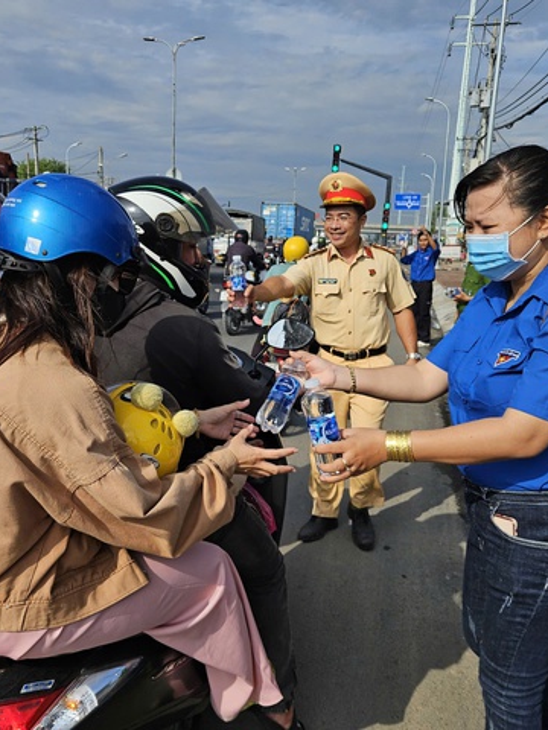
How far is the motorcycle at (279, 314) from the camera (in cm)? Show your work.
Edge pixels: (250, 353), (315, 339)
Actual size ≈ 27.2 cm
Size in pixels = √((315 − 250)² + (353 − 339)²) = 66 px
Focal length ≈ 630 px
Depth = focal length × actual size ÷ size in pixels = 630 × 27.2 ÷ 66 = 259.6 cm
